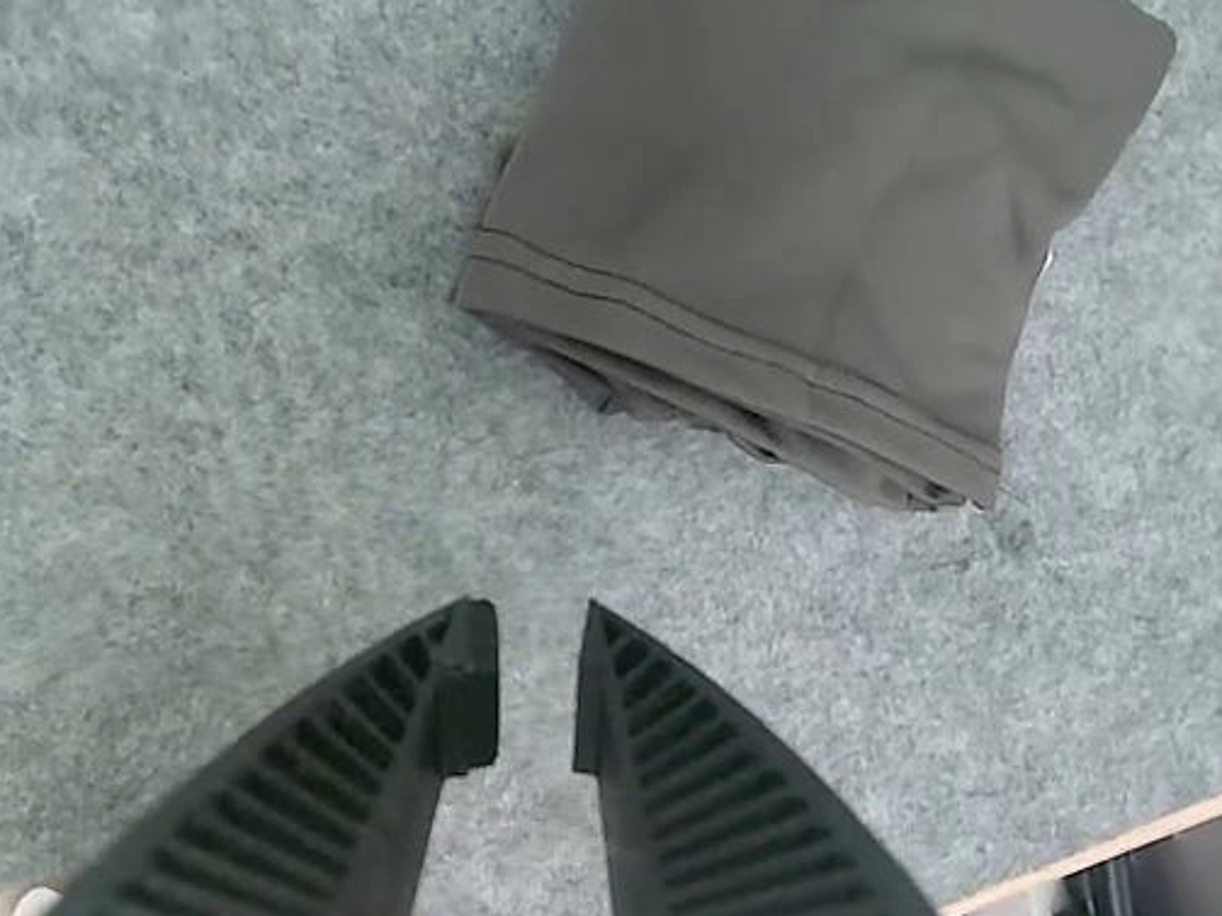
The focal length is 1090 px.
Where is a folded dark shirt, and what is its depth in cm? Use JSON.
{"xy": [841, 142], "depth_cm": 28.2}
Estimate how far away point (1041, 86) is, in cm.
29.3
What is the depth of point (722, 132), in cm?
27.4
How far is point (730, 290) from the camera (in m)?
0.270
